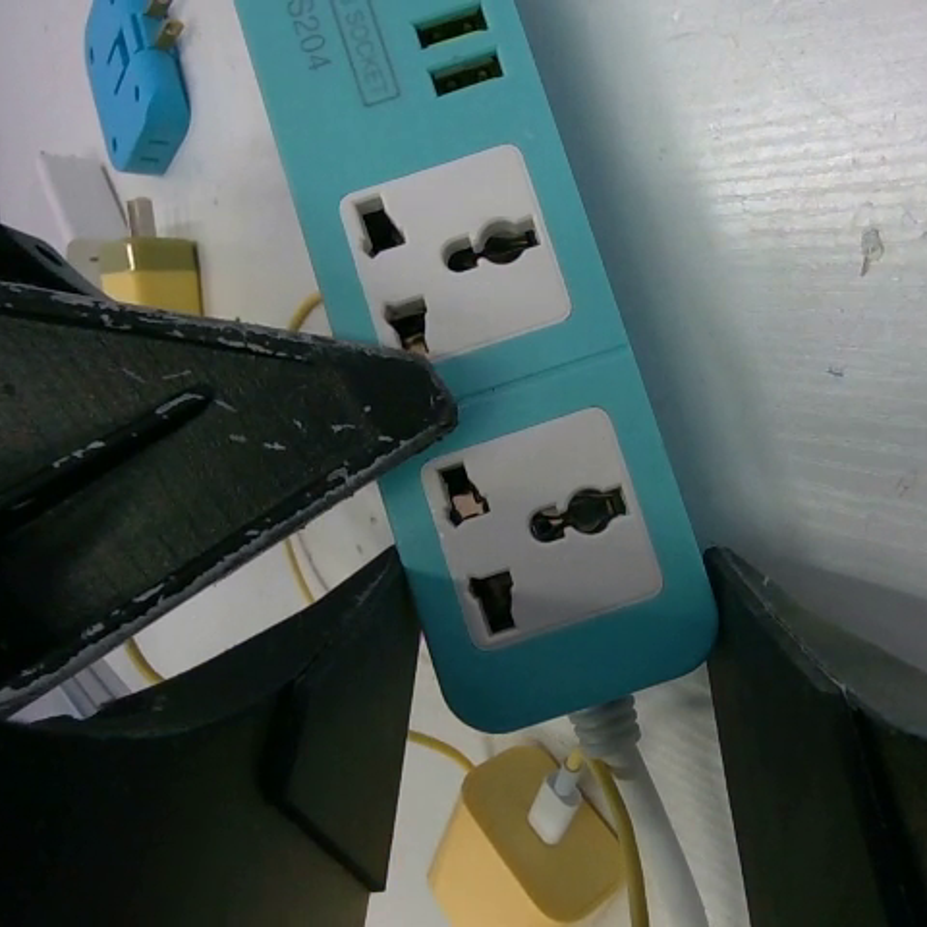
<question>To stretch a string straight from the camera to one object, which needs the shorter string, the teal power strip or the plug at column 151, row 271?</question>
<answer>the teal power strip</answer>
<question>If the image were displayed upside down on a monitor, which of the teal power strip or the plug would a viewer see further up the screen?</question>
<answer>the teal power strip</answer>
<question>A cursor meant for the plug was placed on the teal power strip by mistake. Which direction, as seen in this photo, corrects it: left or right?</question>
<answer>left</answer>
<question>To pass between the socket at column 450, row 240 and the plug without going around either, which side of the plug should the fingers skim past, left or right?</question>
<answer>right</answer>
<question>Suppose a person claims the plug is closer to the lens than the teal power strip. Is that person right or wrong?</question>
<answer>wrong</answer>
